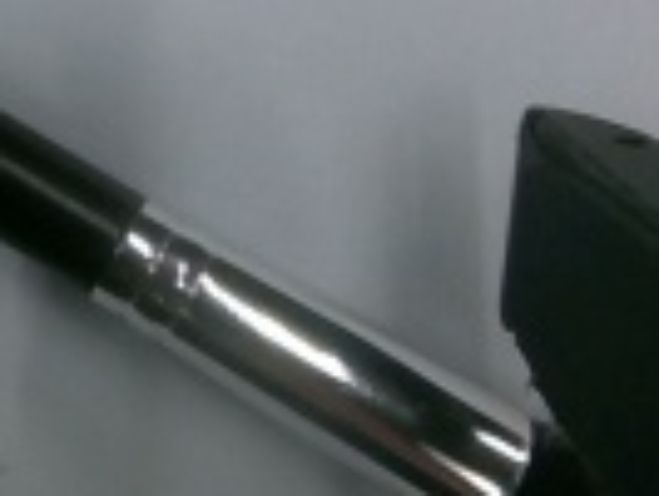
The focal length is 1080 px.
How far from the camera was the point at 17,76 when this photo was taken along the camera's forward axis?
0.117 m

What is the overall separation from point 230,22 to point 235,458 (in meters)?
0.049

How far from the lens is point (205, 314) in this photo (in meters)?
0.113

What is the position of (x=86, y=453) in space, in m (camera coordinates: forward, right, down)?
(0.122, -0.028, 0.023)

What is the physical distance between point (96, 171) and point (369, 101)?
0.032 meters

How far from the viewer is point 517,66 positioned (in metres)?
0.125

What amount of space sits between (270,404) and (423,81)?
40 millimetres

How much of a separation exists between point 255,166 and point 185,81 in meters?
0.012

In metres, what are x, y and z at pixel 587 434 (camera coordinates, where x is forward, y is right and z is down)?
(0.090, 0.019, 0.014)

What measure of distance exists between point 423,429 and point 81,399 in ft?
0.123

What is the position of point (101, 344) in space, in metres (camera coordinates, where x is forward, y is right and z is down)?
(0.121, -0.026, 0.011)

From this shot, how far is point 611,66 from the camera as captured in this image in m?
0.127

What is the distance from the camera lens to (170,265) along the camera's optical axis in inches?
4.40

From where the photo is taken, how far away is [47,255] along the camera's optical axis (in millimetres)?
112

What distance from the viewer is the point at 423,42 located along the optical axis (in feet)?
0.405

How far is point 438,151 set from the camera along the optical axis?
12.5cm

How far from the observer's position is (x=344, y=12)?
122mm

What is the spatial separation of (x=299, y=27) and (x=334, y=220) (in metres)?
0.022
